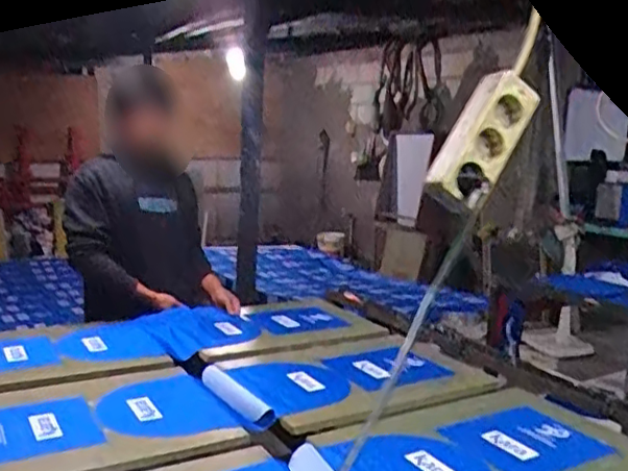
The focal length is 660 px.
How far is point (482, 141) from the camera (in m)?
0.70
